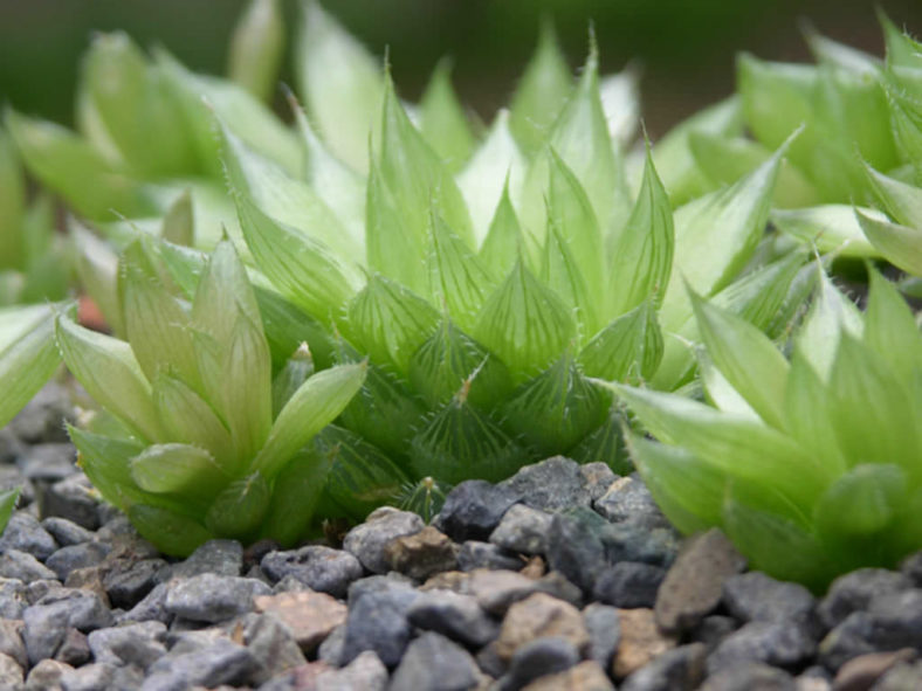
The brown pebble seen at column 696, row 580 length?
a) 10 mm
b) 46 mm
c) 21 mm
a
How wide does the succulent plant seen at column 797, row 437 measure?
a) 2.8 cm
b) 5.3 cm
a
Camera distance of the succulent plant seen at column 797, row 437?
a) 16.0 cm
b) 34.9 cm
a
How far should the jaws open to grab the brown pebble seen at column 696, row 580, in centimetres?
0.5 cm
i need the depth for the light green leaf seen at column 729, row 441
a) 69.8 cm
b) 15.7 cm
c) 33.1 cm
b
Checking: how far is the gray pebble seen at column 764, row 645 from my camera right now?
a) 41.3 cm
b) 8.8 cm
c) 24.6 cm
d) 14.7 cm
d
